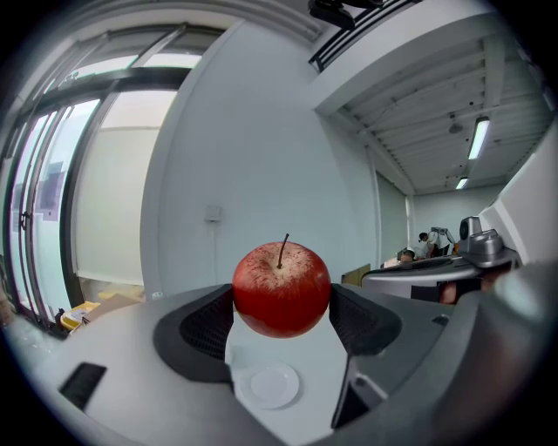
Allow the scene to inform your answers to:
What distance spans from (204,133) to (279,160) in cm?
49.0

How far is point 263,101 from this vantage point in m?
0.790

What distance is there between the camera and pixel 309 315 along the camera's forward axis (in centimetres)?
6.7

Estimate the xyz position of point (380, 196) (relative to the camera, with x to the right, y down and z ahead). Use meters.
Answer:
(1.923, -0.486, 2.152)

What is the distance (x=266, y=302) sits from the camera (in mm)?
65

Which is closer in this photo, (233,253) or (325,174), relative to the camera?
(233,253)

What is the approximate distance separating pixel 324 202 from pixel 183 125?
1098 millimetres

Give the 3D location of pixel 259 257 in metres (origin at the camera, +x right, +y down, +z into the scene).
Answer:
(-0.014, 0.024, 0.086)

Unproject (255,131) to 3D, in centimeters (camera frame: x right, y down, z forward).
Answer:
(-16.1, -58.8, 75.5)

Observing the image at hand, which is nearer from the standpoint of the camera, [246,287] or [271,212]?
[246,287]

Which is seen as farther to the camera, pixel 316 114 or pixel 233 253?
pixel 316 114

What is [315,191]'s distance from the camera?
98.4 centimetres

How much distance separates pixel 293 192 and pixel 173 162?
73.1cm

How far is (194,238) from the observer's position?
1.892ft

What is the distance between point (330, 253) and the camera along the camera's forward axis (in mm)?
1033

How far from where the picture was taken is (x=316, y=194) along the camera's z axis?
3.239ft

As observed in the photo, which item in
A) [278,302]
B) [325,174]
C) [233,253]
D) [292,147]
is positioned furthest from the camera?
[325,174]

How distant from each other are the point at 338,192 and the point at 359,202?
40.9cm

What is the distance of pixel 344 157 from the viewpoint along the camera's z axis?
1.257 metres

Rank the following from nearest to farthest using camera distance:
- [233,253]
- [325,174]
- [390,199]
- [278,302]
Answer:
[278,302] → [233,253] → [325,174] → [390,199]

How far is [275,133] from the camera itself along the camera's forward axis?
0.830m

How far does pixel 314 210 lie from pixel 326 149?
0.634 m

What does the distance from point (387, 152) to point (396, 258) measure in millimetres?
2525
